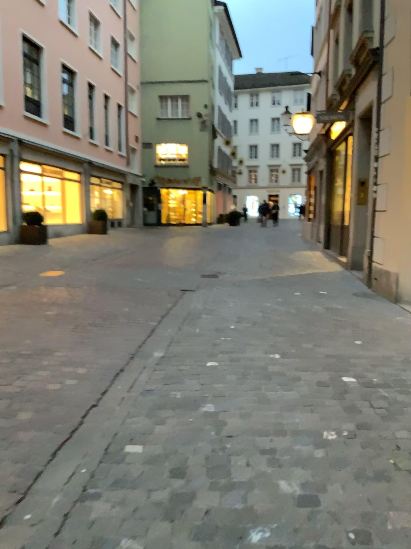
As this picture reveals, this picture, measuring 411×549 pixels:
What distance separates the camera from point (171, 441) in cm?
244

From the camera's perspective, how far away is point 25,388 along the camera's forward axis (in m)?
3.09

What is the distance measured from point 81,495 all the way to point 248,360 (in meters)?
1.94

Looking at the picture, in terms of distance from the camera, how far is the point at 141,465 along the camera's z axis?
222 cm

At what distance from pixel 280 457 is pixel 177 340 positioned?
81.4 inches

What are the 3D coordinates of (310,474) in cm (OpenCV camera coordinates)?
(49, 95, 212)

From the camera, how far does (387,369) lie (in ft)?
11.2

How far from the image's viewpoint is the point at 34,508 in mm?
1913

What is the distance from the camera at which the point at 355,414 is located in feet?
8.95

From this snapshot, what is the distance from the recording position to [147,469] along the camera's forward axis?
219 cm

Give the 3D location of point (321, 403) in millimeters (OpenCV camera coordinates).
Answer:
(739, 853, 2887)

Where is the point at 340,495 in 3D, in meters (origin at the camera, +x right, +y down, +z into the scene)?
(0.58, 0.97, 1.96)

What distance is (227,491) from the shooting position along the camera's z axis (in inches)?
78.8

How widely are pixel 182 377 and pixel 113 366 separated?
580 millimetres

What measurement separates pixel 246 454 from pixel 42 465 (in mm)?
1004

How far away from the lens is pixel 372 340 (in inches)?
162
